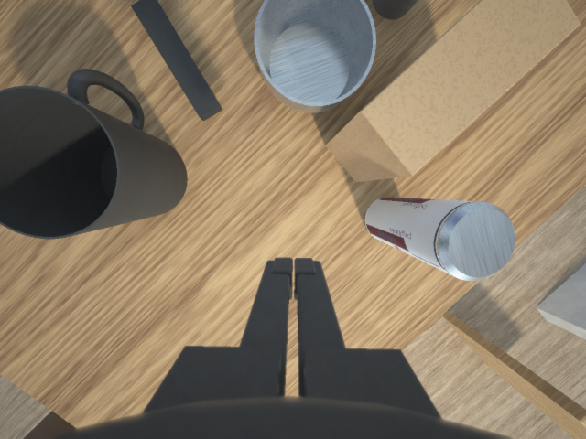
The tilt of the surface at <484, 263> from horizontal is 0 degrees.
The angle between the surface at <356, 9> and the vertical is 3 degrees.
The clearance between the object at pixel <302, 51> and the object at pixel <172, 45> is 5.3 cm.
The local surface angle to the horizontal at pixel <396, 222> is 90 degrees.
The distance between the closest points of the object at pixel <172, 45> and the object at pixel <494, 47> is 12.1 cm.
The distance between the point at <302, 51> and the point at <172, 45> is 13.2 cm.
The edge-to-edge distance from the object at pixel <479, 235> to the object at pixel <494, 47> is 3.1 cm.
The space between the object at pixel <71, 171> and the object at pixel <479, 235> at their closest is 20.8 cm.
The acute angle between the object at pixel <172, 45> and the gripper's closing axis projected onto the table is 59 degrees.
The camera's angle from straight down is 8 degrees.
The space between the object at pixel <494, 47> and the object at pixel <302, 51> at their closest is 1.8 cm.
